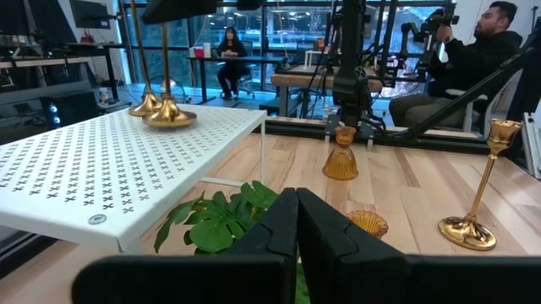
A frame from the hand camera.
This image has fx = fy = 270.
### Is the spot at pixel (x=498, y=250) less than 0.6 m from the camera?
Yes.

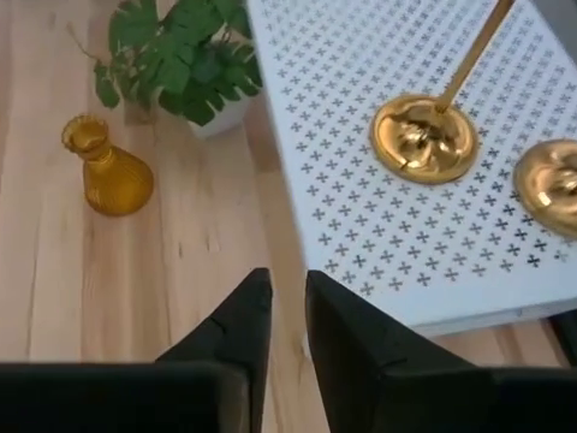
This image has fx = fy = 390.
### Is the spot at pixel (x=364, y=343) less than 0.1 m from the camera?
Yes.

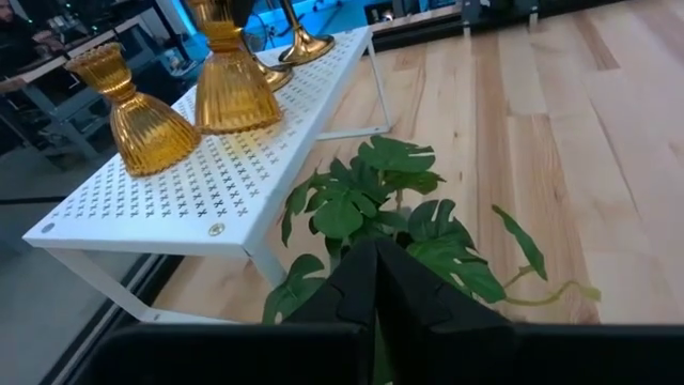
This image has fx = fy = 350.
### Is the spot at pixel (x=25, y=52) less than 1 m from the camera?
No.

